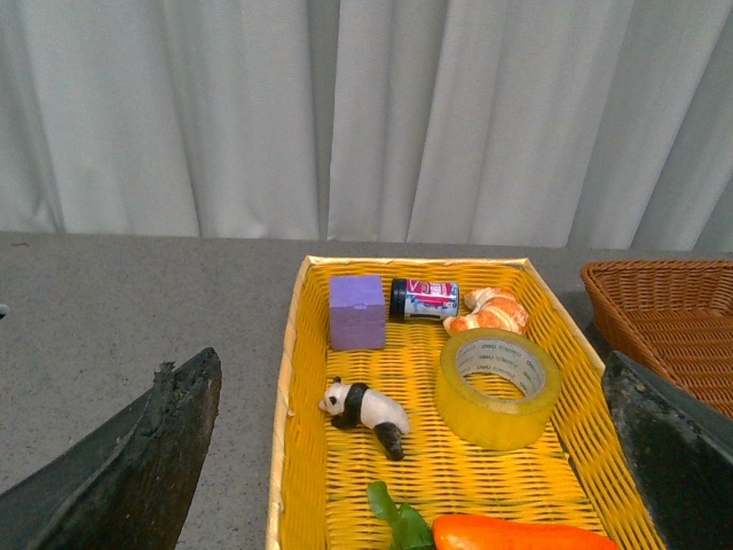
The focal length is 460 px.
Please verify whether the lens is less than 110 centimeters from the surface at (x=491, y=78). -> yes
Determine the distance from the surface at (x=220, y=26) to the surface at (x=347, y=305). In cm, please. -> 38.7 centimeters
Estimate, in the real 3D scene, the distance from the surface at (x=157, y=67) to the surface at (x=194, y=149). In cm, please. -> 11.3 centimeters
Distance between the surface at (x=491, y=78) and the surface at (x=197, y=437) please
In cm, please. -> 60.7 centimeters
Looking at this photo, is the surface at (x=347, y=305) or the surface at (x=194, y=149) farther from where the picture was taken? -> the surface at (x=194, y=149)
